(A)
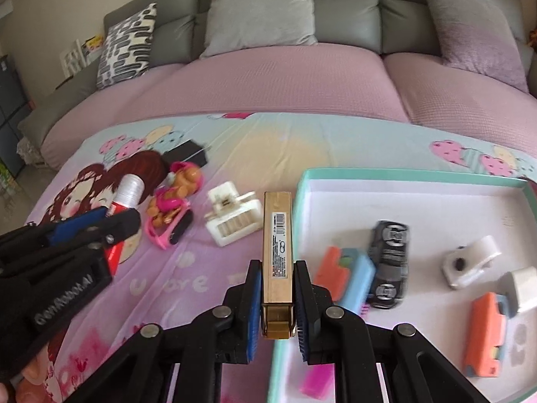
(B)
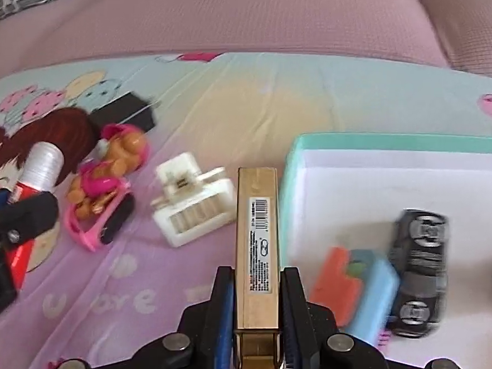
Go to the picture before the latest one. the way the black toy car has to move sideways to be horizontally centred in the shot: left.
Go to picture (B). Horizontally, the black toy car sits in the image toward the right.
